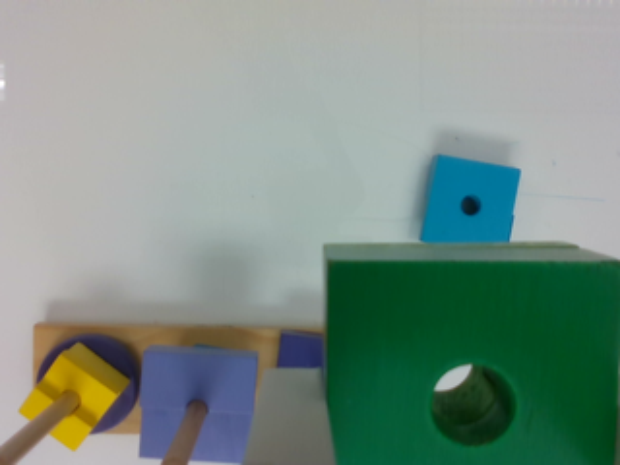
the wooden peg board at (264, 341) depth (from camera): 48 cm
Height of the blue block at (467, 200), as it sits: 3 cm
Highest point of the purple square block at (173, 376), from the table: 9 cm
